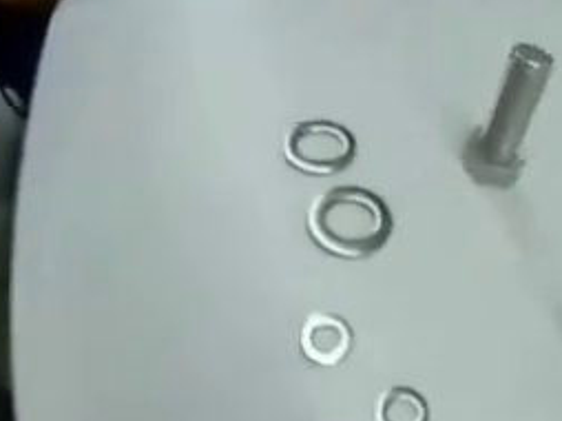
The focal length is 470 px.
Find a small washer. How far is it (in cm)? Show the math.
Pixel: (313, 165)
Opposite edges: (284, 147), (355, 147)
Size in pixels = 355 - 284 = 71 px
Real size ≈ 3.4 cm
Distance = focal length × real size / size in pixels = 470 × 3.4 / 71 = 22.5 cm
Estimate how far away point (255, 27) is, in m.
0.284
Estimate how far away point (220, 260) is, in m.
0.190
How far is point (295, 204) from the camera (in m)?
0.203
